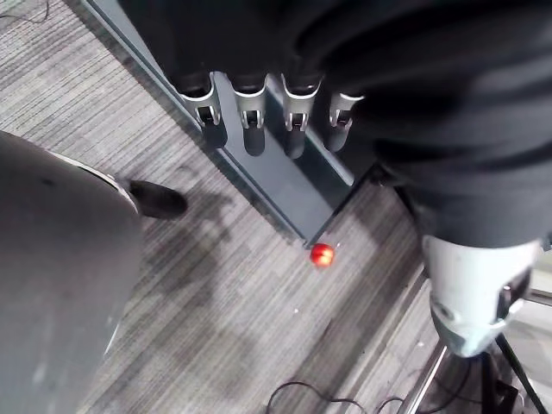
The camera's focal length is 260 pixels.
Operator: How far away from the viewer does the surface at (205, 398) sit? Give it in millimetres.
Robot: approximately 589 millimetres
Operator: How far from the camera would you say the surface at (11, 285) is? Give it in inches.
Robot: approximately 4.6 inches
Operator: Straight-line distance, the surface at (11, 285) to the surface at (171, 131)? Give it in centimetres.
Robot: approximately 48.1 centimetres
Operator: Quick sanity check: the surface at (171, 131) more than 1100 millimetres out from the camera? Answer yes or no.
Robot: no
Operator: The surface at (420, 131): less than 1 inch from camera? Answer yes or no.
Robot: no
